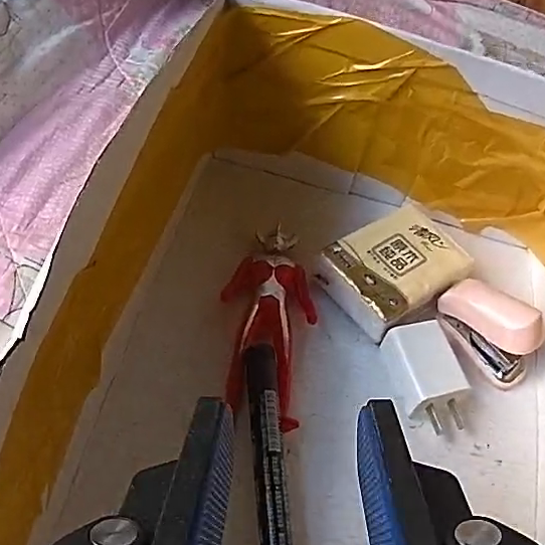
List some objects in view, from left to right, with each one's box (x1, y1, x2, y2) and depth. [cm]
- red toy figure: [221, 226, 318, 431]; 31.6 cm
- yellow tissue pack: [315, 203, 474, 342]; 32.0 cm
- white power adapter: [380, 321, 470, 435]; 28.7 cm
- pink stapler: [437, 280, 544, 388]; 29.8 cm

